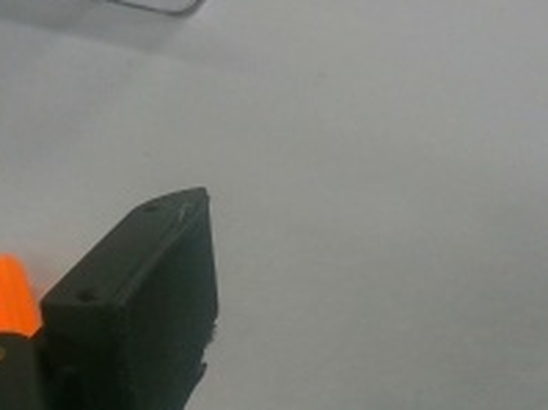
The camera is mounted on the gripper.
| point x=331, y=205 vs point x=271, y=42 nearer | Point x=331, y=205 |
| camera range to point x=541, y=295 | 0.157 m |
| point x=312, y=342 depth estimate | 0.161 m |
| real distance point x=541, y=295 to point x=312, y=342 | 0.065 m |
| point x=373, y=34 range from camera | 0.230 m |
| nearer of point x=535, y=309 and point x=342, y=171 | Point x=535, y=309 |
